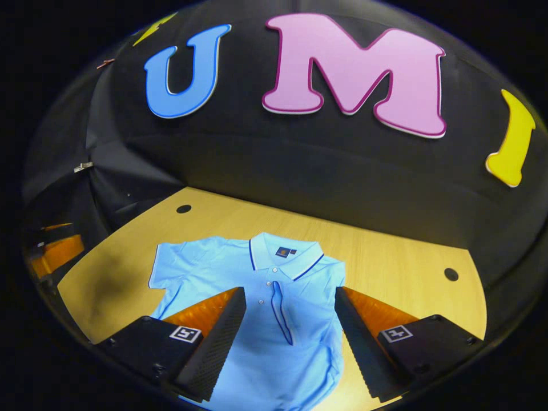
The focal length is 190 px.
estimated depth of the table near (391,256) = 38.2 centimeters
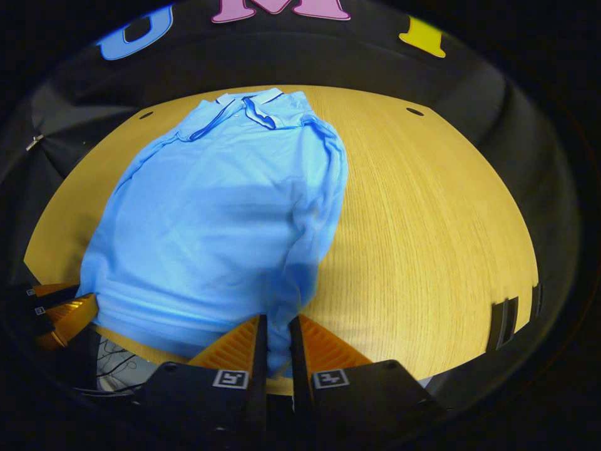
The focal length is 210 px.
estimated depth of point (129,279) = 13.5 centimeters
